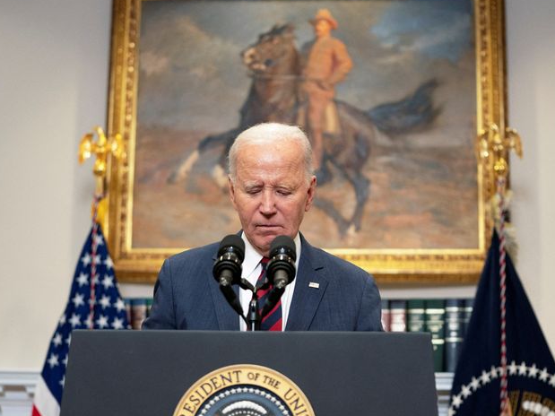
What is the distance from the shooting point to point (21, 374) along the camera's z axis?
555cm

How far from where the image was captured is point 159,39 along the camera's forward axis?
6.12 m

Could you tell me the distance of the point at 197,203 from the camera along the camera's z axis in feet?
19.5

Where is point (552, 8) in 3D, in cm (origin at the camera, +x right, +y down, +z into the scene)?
(183, -133, 603)

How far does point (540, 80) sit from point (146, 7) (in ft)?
8.76

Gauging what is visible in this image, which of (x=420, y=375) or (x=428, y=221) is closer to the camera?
(x=420, y=375)

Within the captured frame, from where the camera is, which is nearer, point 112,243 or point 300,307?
point 300,307

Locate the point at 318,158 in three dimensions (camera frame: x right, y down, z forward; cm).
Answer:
(27, -33, 594)

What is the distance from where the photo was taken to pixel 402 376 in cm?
189

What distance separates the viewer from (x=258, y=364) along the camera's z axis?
184 cm

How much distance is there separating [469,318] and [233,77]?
220 centimetres

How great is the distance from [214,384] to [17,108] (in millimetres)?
4677

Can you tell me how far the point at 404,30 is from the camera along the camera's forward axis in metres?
6.06

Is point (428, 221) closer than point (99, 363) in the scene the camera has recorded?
No

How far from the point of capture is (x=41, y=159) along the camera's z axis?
6.03 m

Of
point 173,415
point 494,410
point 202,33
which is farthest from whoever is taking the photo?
point 202,33

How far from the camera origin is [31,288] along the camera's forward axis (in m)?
5.89

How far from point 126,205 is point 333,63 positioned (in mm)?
1665

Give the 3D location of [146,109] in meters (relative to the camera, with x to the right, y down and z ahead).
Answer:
(-0.87, -0.66, 6.04)

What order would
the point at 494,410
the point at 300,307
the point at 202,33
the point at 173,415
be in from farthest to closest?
the point at 202,33 > the point at 494,410 > the point at 300,307 > the point at 173,415

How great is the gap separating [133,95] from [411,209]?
199 centimetres

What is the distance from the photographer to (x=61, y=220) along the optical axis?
5955 millimetres

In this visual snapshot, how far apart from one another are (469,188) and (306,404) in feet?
13.9
